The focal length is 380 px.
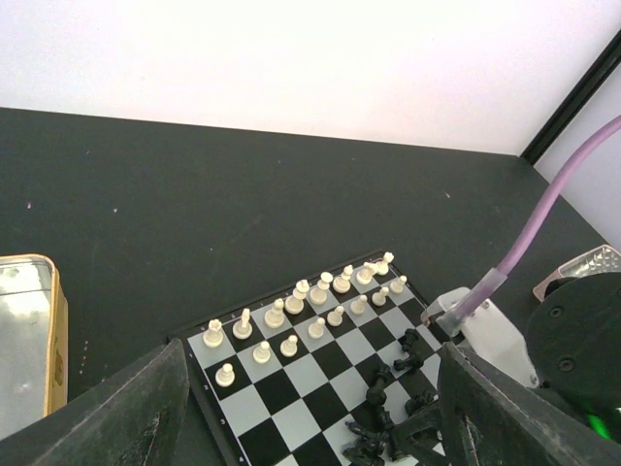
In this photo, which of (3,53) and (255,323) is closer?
(255,323)

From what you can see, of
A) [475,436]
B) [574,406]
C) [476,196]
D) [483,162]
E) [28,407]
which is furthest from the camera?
[483,162]

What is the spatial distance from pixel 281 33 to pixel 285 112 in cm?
13.1

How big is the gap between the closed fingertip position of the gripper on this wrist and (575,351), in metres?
0.116

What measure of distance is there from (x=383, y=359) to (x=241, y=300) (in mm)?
159

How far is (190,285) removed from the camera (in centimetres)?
39.8

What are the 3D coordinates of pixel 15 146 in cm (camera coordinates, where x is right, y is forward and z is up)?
(-36.9, 46.7, 11.1)

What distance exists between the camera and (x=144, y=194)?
46.8cm

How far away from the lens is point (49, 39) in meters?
0.489

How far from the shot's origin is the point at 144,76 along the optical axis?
1.809ft

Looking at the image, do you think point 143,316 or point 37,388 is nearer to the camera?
point 37,388

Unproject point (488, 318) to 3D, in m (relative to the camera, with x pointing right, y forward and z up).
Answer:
(0.118, 0.254, -0.056)

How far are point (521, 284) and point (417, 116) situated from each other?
1.216 ft

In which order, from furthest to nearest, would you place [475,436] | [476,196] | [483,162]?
[483,162]
[476,196]
[475,436]

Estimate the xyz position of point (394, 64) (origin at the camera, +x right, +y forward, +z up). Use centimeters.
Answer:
(13.9, 64.1, 29.0)

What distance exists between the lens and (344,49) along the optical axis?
0.600m

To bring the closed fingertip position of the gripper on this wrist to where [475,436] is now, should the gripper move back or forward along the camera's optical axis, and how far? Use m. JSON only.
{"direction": "back", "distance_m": 0.018}

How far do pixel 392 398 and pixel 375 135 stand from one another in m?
0.526

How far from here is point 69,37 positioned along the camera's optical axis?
49.2 centimetres

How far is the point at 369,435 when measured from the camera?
0.315 meters

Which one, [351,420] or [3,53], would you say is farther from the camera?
[3,53]

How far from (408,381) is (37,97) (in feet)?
2.021

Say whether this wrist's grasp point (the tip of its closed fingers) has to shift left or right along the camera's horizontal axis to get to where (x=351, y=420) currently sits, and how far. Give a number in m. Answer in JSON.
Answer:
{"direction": "right", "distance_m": 0.034}

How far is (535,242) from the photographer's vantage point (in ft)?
2.083

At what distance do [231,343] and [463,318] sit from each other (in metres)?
0.208

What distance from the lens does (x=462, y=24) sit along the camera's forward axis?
2.029 ft

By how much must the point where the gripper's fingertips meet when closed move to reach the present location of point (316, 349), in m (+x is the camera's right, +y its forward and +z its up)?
(0.004, 0.275, -0.077)
